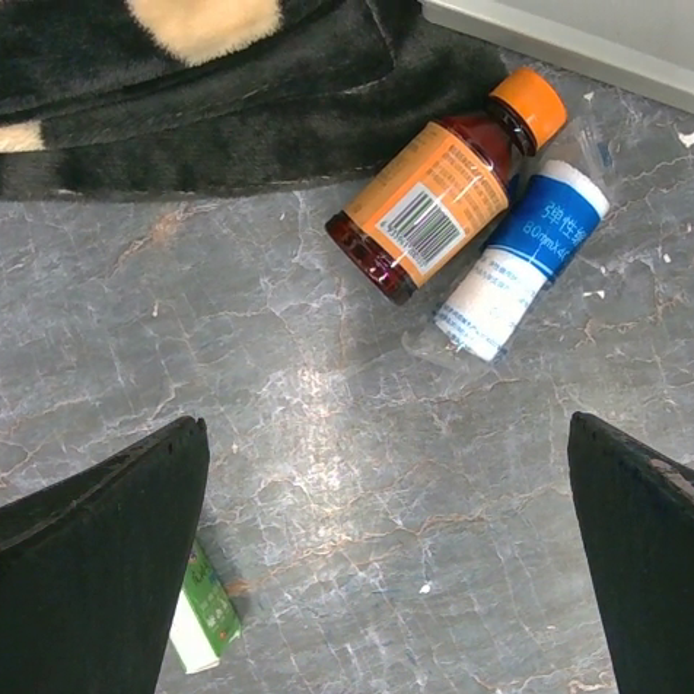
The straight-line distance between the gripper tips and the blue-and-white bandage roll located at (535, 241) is one hundred twenty-four millimetres.
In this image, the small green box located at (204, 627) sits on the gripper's left.
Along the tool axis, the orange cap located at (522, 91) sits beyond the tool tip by one hundred forty-three millimetres.
